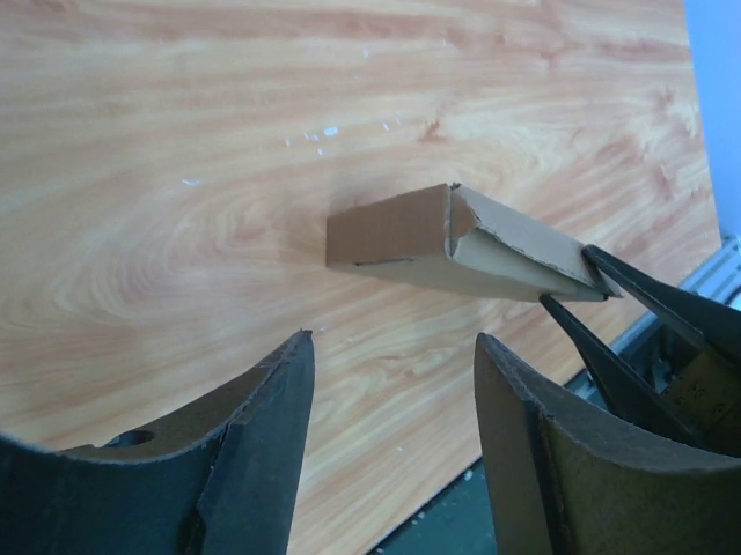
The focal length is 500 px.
Measured only along the gripper's pointing direction, how far away from the fingertips is the cardboard at 438,237, in centimetres?
The cardboard at 438,237: 5.5cm.
Side of the cardboard at 438,237 with respect to the end effector: left or right?
Right for the cardboard at 438,237.
